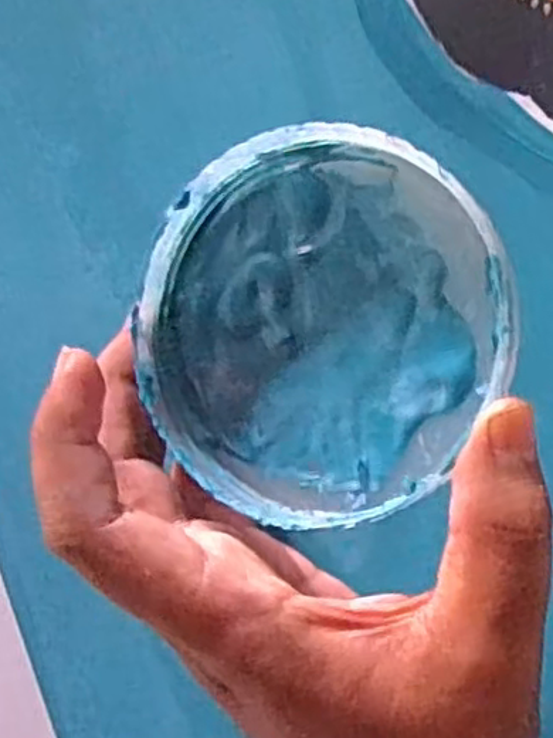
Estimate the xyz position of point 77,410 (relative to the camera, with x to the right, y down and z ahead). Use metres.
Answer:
(-0.044, 0.009, 0.199)

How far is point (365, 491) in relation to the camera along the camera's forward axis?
0.715ft

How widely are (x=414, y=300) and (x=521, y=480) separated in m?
0.051

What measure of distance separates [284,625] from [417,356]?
6.8 cm

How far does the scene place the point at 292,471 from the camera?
226 millimetres

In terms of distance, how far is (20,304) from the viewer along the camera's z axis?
0.918 feet

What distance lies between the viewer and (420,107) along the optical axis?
265mm

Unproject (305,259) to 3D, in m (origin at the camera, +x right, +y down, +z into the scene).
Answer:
(0.007, -0.027, 0.226)

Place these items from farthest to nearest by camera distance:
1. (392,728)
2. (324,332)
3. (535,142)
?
(535,142)
(324,332)
(392,728)

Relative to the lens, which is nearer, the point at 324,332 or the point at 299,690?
the point at 299,690

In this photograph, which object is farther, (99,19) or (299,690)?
(99,19)

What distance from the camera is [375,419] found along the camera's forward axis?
0.713 feet

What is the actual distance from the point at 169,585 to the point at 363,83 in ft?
0.519

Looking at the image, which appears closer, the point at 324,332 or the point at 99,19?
the point at 324,332

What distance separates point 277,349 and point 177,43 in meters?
0.110

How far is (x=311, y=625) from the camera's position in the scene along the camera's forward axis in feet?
0.638

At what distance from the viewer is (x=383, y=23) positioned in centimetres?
26.7

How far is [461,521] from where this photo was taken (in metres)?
0.188

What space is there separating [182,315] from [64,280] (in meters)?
0.062

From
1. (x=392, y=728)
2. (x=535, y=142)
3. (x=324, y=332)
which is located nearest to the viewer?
(x=392, y=728)

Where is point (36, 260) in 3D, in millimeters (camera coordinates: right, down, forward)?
(-74, -34, 281)

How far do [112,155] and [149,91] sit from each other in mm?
22

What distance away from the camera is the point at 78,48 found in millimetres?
280
